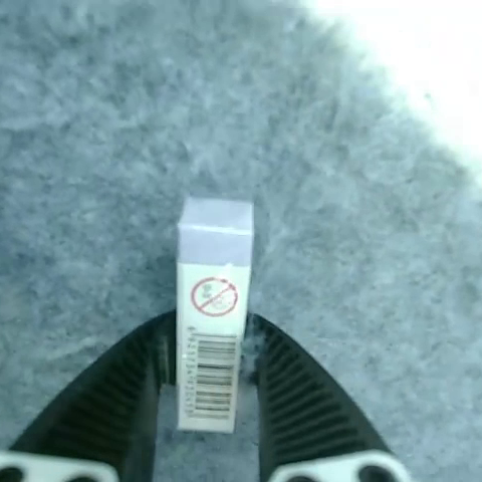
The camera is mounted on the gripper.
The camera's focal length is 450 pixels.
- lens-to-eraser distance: 10 centimetres.
